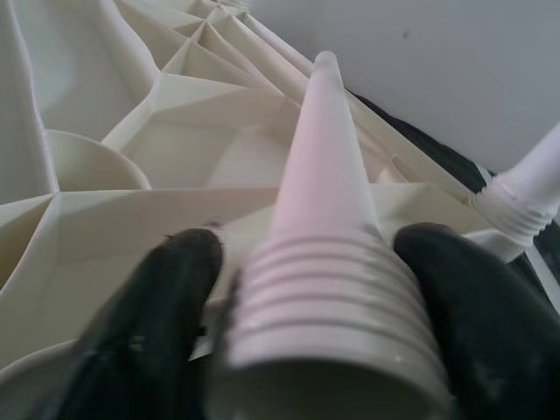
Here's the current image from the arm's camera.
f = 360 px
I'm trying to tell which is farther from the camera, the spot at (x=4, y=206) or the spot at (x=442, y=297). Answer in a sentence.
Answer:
Of the two, the spot at (x=4, y=206) and the spot at (x=442, y=297), the farther is the spot at (x=4, y=206).
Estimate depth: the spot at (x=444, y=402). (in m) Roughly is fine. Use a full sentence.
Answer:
The distance between the camera and the spot at (x=444, y=402) comes out to 0.06 m.
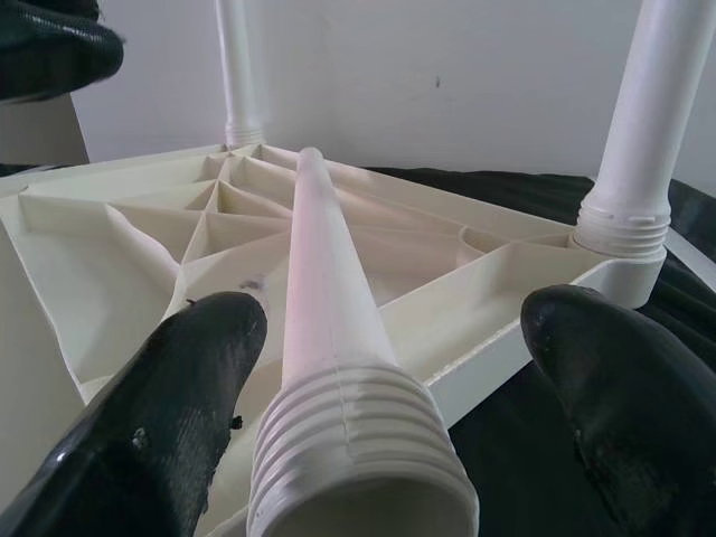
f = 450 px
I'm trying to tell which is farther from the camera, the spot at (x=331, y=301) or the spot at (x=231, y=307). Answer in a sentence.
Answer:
Of the two, the spot at (x=331, y=301) and the spot at (x=231, y=307), the farther is the spot at (x=331, y=301).
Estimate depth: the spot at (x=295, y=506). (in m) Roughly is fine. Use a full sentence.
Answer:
The distance between the camera and the spot at (x=295, y=506) comes out to 0.07 m.
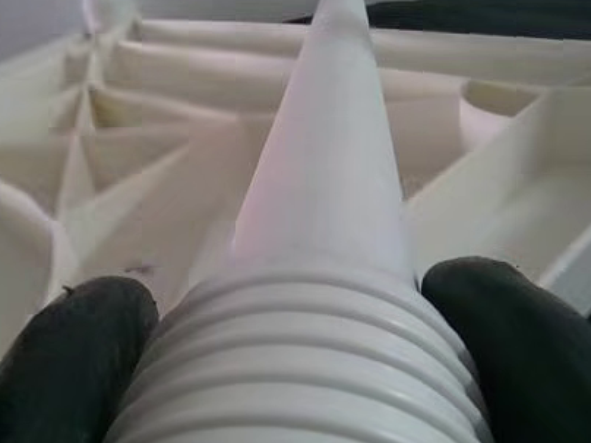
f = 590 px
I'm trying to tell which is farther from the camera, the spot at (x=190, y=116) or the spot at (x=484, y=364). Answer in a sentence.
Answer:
Of the two, the spot at (x=190, y=116) and the spot at (x=484, y=364), the farther is the spot at (x=190, y=116).
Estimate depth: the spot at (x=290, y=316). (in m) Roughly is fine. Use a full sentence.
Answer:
The distance between the camera and the spot at (x=290, y=316) comes out to 0.07 m.
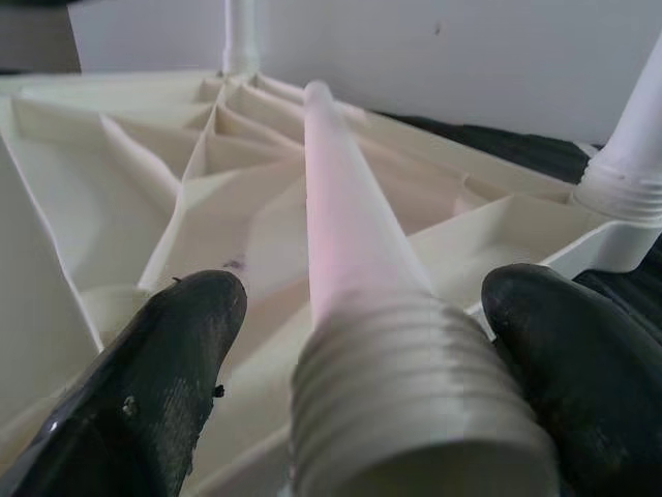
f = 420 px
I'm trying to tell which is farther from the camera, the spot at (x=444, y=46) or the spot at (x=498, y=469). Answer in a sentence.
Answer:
Of the two, the spot at (x=444, y=46) and the spot at (x=498, y=469), the farther is the spot at (x=444, y=46).
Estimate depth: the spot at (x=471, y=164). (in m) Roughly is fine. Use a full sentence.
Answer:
The distance between the camera and the spot at (x=471, y=164) comes out to 0.33 m.
